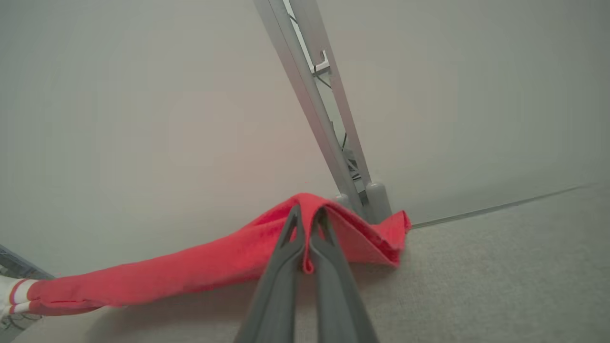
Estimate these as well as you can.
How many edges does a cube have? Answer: A cube has twelve edges.
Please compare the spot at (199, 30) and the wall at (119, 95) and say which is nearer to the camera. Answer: the spot at (199, 30)
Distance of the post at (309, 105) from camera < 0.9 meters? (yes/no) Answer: yes
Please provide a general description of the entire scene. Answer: A length of red fabric stretches from the left edge towards the middle of the view, where the grey fingers of a gripper meet it. Behind it, a grey metal post stands at a slant against a pale, plain wall. A flat grey surface fills the lower part of the scene.
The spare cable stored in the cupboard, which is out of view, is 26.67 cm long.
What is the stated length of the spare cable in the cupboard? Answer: 26.67 cm
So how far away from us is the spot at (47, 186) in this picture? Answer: 0.540 meters
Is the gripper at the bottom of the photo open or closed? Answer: The gripper is closed, with its fingertips pinched together.
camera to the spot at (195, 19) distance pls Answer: 0.317 meters
